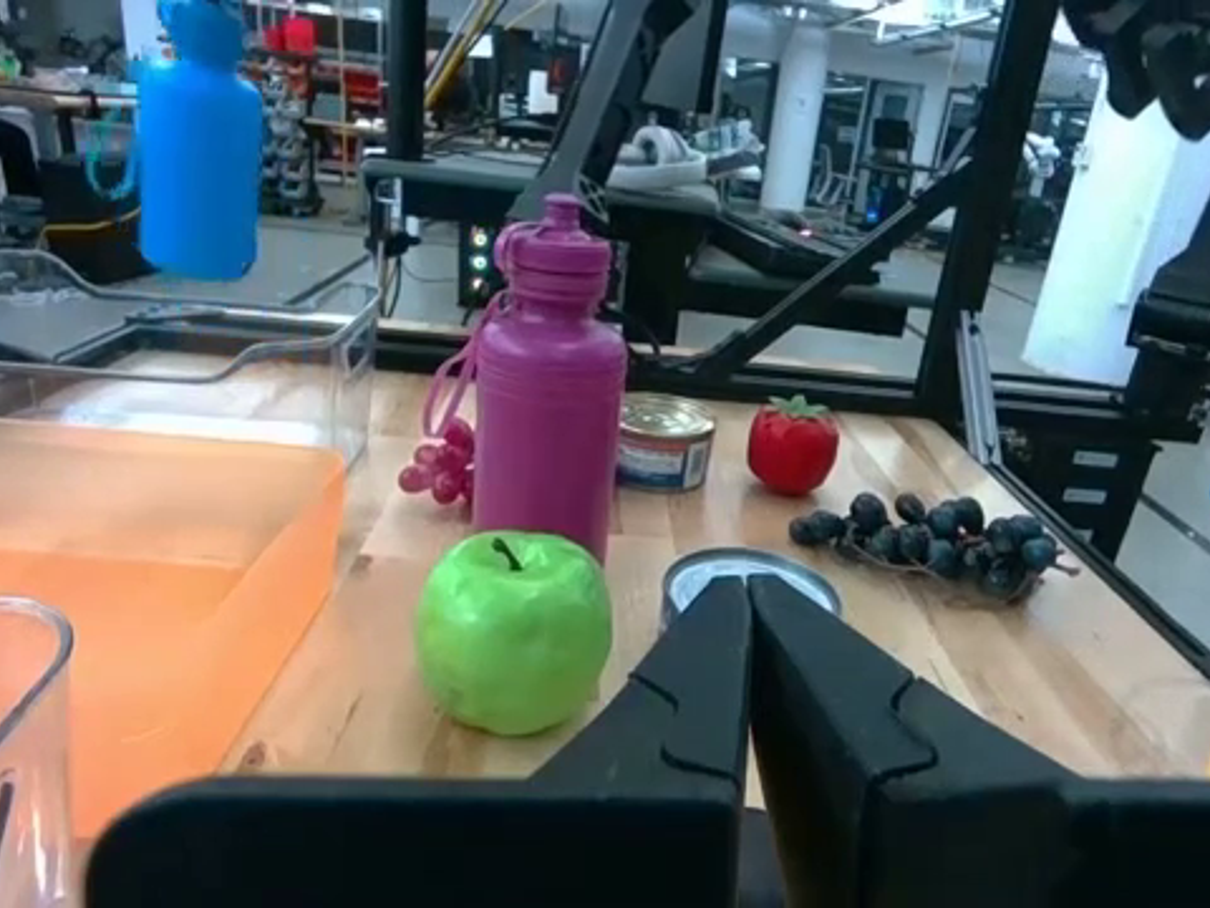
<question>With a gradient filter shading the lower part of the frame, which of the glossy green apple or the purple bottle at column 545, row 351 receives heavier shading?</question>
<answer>the glossy green apple</answer>
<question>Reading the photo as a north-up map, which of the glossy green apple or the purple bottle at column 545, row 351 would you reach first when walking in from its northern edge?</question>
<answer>the purple bottle</answer>
